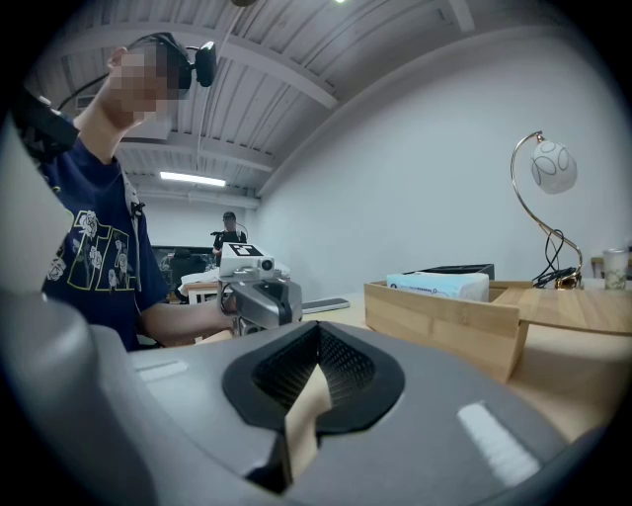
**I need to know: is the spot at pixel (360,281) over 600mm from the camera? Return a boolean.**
true

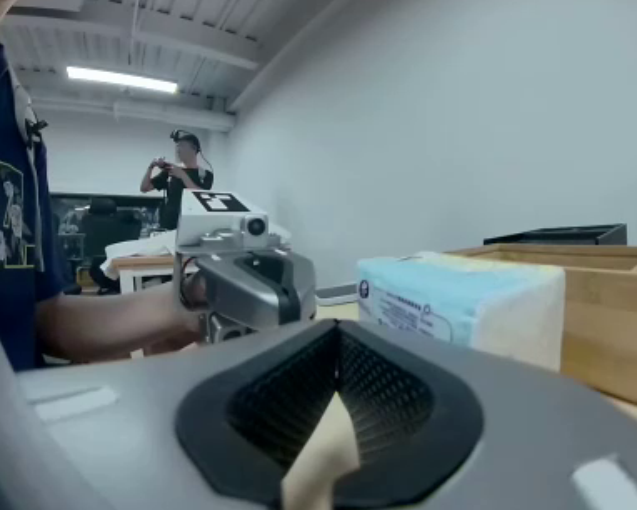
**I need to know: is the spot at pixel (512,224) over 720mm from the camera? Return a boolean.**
true

